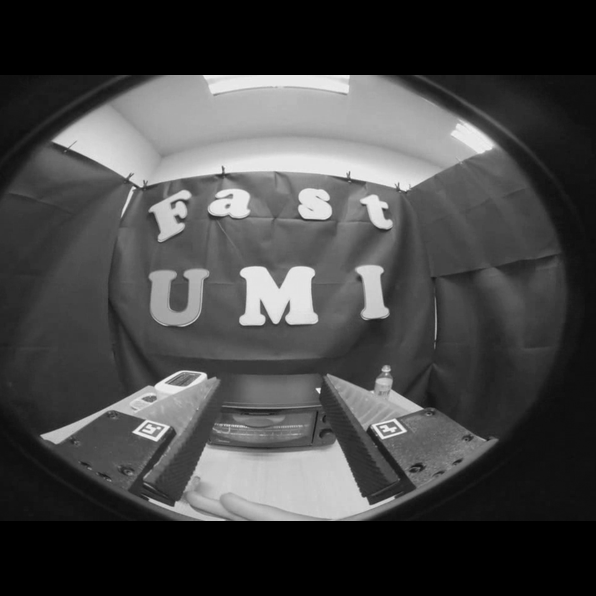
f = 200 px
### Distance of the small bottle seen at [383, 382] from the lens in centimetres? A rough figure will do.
54 centimeters

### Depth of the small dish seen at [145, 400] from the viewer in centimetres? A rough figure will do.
48 centimeters

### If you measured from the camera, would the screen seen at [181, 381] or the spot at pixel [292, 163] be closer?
the screen seen at [181, 381]

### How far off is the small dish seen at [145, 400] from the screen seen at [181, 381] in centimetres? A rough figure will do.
23 centimeters

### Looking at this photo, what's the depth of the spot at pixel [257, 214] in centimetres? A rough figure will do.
95 centimeters

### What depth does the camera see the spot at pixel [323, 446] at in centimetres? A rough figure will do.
35 centimeters

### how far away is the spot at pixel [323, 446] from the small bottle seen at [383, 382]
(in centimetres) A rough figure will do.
30 centimeters

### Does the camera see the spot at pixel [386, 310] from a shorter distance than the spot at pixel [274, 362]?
nope

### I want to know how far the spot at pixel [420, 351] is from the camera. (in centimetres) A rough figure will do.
92 centimeters

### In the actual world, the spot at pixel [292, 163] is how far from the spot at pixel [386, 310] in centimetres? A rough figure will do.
122 centimeters

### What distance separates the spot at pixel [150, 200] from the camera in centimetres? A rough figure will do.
84 centimeters

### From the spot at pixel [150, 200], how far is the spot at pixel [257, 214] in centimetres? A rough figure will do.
73 centimeters

